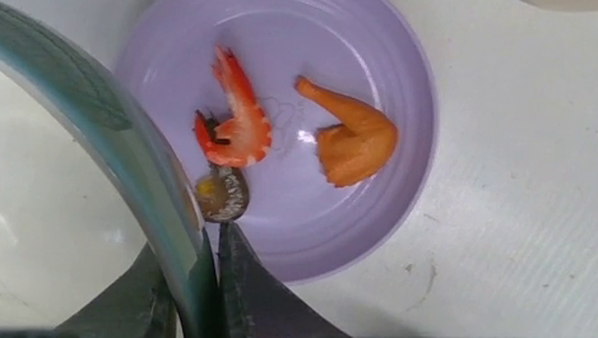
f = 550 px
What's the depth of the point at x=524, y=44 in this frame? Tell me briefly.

About 35.4 cm from the camera.

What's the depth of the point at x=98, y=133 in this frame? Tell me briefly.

About 9.2 cm from the camera.

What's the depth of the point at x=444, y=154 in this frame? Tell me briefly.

About 36.4 cm from the camera.

